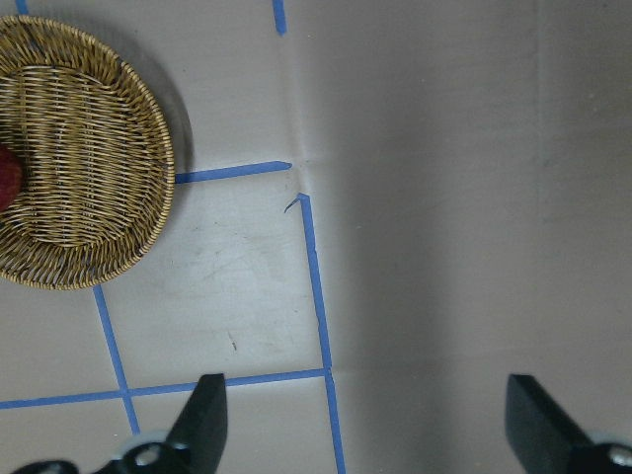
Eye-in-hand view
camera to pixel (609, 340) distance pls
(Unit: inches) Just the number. 19.9
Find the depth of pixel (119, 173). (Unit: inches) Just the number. 18.1
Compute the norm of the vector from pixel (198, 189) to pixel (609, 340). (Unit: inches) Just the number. 18.7
